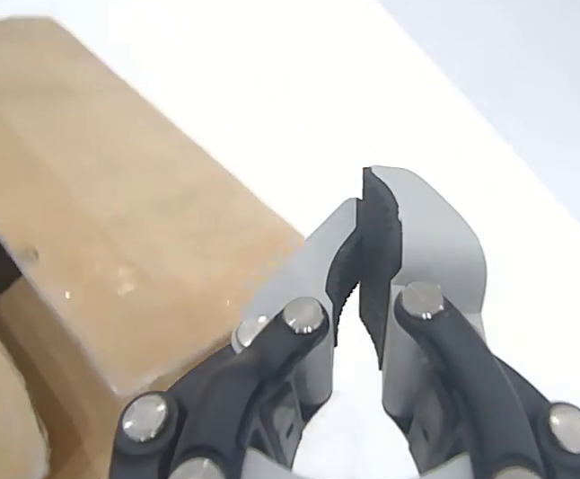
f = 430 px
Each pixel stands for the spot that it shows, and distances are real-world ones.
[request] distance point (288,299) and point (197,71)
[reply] 52.0cm
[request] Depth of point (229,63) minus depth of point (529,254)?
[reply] 15.9cm
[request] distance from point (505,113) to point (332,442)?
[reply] 123.4cm
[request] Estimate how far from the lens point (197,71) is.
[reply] 55.1cm
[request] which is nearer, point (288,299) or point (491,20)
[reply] Point (288,299)
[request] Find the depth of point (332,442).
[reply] 34.4cm
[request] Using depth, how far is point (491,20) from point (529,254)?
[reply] 144.9cm
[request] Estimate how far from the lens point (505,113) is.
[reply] 124.6cm
